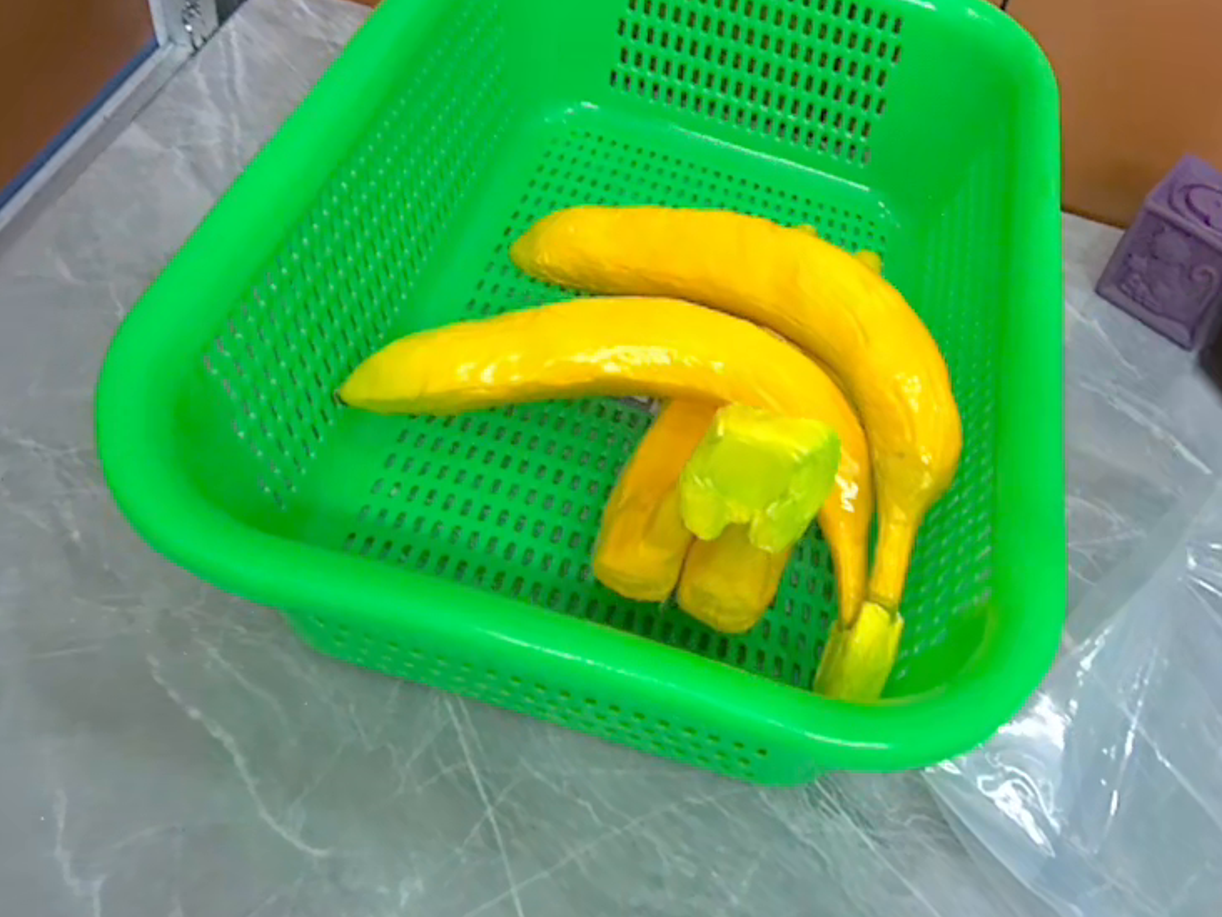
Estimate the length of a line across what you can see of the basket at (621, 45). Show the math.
True size ≈ 26.4 cm
Edge pixels: (227, 194), (1060, 444)
Size in the image = sqrt((1060 - 227)^2 + (444 - 194)^2) = 870 px
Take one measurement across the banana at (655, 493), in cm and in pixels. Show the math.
True size ≈ 6.8 cm
Edge pixels: (630, 599), (679, 400)
Size in the image = sqrt((679 - 630)^2 + (599 - 400)^2) = 205 px
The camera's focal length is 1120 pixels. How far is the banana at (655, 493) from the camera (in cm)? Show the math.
Distance = focal length * true size / size in the image = 1120 * 6.8 / 205 = 37.2 cm
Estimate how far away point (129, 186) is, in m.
0.480
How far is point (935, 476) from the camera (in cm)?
35.6
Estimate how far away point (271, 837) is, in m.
0.323
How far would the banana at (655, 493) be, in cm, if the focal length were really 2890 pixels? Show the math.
Distance = focal length * true size / size in the image = 2890 * 6.8 / 205 = 95.9 cm
